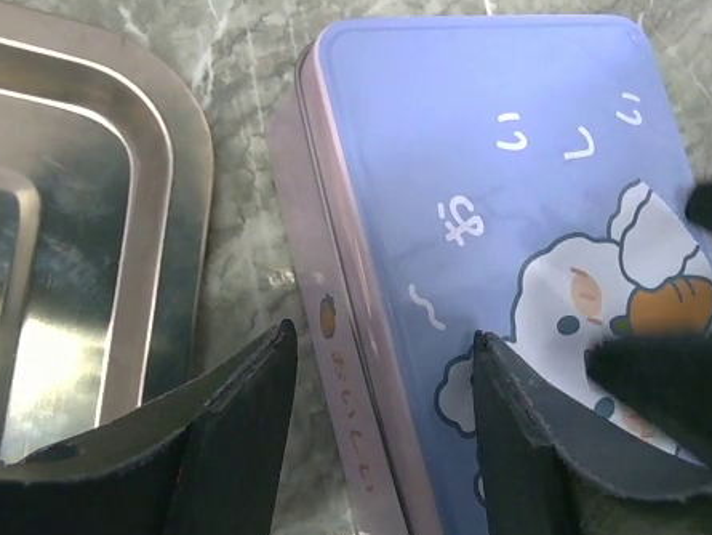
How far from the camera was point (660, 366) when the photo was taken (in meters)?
0.12

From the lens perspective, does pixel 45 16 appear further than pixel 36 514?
Yes

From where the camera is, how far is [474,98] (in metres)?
0.17

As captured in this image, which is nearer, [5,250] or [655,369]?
[655,369]

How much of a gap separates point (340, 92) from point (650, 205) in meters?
0.10

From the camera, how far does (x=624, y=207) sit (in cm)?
17.8

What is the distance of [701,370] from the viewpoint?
112 millimetres

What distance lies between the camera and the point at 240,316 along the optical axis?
0.609 ft

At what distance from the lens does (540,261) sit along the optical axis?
164 mm

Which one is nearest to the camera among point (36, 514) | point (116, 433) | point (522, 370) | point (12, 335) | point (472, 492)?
point (36, 514)

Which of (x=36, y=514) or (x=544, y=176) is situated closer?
(x=36, y=514)

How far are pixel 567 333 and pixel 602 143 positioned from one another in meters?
0.06

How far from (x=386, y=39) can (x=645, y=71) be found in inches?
3.56

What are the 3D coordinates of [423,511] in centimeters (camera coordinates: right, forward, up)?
(1.5, 14.2, -5.6)

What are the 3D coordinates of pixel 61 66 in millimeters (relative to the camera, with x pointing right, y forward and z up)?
(-77, 170, 53)

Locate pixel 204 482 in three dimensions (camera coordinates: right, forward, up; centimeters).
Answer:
(-2.1, 8.7, -2.9)

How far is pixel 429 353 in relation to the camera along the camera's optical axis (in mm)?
146

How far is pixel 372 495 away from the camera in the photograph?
16.7 centimetres

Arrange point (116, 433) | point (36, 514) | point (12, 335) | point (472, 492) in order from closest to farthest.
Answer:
1. point (36, 514)
2. point (116, 433)
3. point (472, 492)
4. point (12, 335)

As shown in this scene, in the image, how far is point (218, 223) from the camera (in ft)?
0.61

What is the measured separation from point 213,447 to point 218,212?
0.11 metres

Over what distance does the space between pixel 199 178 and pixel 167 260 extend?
0.081 feet
